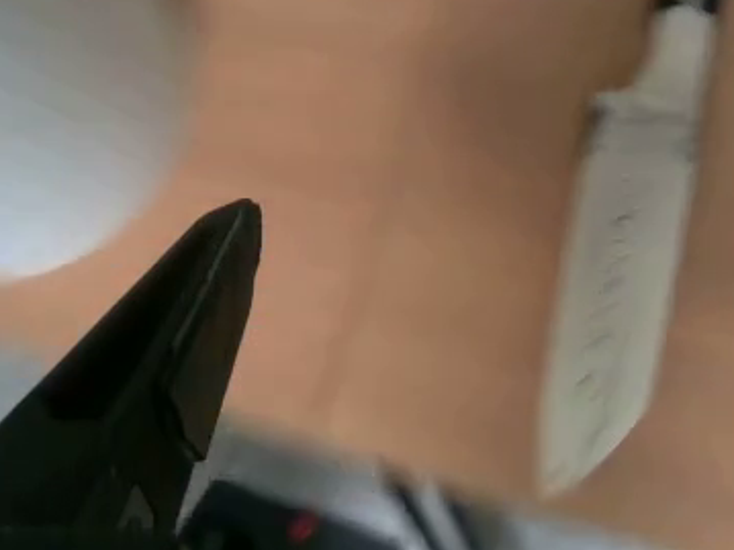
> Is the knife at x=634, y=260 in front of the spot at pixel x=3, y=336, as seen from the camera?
Yes.
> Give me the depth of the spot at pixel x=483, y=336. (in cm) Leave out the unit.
28.0
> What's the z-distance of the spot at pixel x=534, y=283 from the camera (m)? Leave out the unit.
0.278
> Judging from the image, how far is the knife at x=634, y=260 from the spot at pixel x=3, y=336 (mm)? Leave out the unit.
284
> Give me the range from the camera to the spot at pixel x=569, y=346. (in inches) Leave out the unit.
10.2
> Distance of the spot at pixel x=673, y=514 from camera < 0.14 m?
No.
